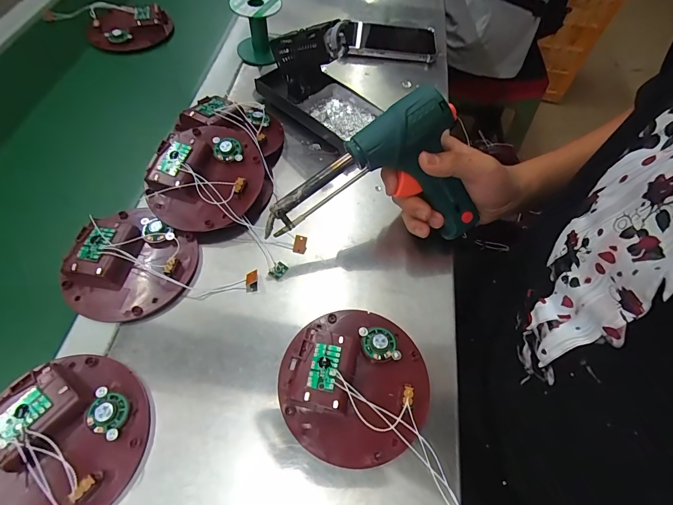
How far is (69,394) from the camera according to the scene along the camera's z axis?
0.875ft

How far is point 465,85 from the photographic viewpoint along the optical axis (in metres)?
1.002

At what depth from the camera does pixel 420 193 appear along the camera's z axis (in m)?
0.339

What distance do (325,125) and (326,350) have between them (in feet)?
0.934

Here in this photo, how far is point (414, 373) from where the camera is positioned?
30.3cm

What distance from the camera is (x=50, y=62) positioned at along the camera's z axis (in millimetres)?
595

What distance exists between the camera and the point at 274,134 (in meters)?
0.432

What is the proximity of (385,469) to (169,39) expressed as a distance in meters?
0.640

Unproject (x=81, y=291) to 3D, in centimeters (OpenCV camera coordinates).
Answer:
(-23.3, 3.6, 32.9)

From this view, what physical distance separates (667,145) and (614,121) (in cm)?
20.7

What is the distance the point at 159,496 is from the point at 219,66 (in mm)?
515

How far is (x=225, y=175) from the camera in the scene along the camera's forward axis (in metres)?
0.362

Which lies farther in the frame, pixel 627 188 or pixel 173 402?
pixel 173 402

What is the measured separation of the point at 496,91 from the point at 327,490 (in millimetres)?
1092

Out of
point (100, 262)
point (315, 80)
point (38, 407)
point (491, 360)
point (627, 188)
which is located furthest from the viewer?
point (315, 80)

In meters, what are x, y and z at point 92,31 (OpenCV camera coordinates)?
(-0.364, -0.330, 0.538)

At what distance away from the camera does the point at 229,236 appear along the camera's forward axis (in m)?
0.383

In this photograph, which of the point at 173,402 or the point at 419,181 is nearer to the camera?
the point at 173,402

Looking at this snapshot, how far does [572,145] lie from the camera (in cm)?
37.3

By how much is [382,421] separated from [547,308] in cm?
15.0

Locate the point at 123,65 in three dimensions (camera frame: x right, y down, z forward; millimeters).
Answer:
(-333, -292, 564)

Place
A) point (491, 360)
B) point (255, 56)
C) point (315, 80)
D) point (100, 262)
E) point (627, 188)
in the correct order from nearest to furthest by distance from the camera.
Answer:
point (627, 188), point (100, 262), point (491, 360), point (315, 80), point (255, 56)

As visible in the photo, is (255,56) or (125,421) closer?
(125,421)
